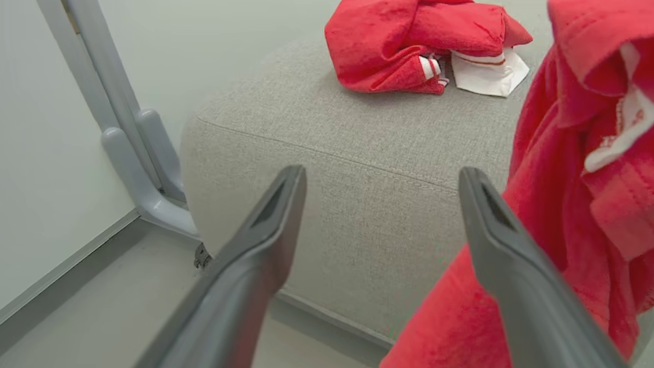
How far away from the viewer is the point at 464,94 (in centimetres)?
37.5

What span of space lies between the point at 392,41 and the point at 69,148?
1.736ft

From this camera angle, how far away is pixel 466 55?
0.360 m

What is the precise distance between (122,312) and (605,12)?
2.427 feet

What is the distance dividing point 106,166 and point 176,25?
27.6 centimetres

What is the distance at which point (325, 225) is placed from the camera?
0.383 metres

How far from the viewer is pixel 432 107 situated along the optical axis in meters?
0.369

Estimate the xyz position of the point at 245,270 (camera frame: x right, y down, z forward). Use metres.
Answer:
(-0.015, 0.016, 0.075)

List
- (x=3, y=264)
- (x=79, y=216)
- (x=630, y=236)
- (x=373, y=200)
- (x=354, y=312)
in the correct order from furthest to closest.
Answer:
1. (x=79, y=216)
2. (x=3, y=264)
3. (x=354, y=312)
4. (x=373, y=200)
5. (x=630, y=236)

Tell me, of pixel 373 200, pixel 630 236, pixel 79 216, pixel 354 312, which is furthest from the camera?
pixel 79 216

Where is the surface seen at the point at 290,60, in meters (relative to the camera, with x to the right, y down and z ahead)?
(-0.047, -0.163, 0.504)

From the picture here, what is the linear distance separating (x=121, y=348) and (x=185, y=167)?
0.310 metres

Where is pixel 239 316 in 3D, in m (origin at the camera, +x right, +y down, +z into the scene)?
(-0.015, 0.023, 0.070)

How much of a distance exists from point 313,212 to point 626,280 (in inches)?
11.39

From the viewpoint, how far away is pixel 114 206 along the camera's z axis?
2.317ft

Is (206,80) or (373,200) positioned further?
(206,80)

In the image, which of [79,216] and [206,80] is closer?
[79,216]

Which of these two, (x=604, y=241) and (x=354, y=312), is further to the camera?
(x=354, y=312)

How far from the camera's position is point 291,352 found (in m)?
0.565

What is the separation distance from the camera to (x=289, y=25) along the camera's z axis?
0.965m

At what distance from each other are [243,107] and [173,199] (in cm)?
38.5

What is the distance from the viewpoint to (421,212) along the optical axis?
326 mm

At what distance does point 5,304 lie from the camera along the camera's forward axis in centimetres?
59.8
